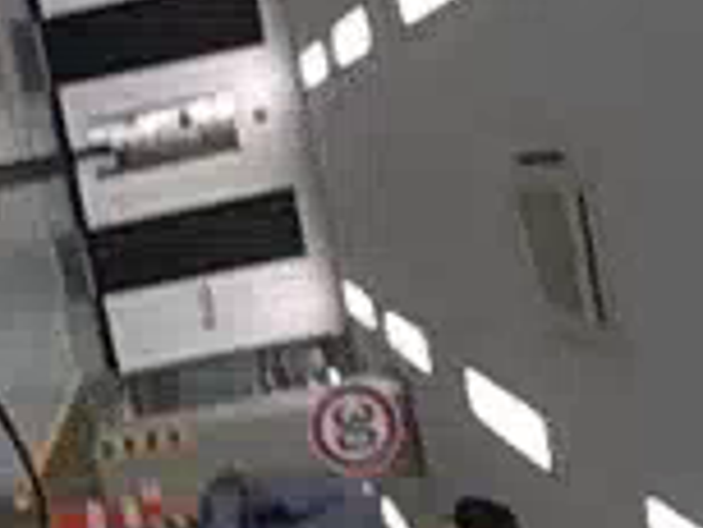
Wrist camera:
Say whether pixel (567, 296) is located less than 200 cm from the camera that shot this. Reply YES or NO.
NO
